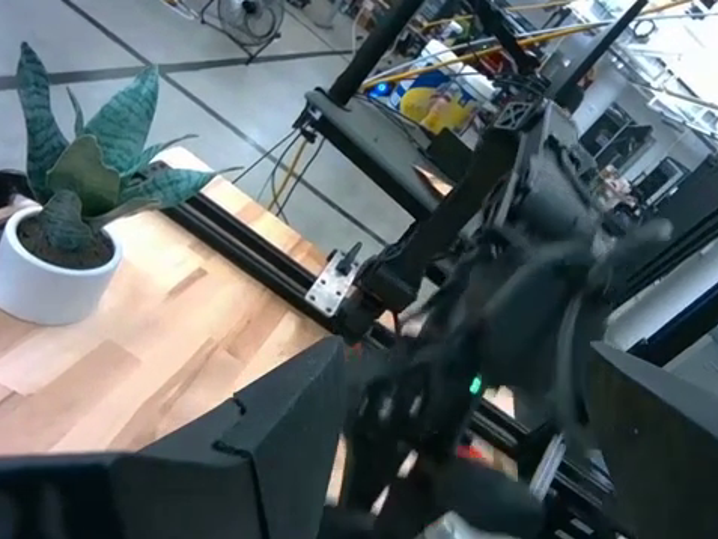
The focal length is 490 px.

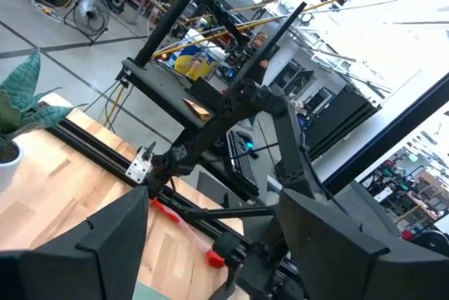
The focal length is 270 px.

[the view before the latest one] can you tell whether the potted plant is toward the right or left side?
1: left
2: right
1

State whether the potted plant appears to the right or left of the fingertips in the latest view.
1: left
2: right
1

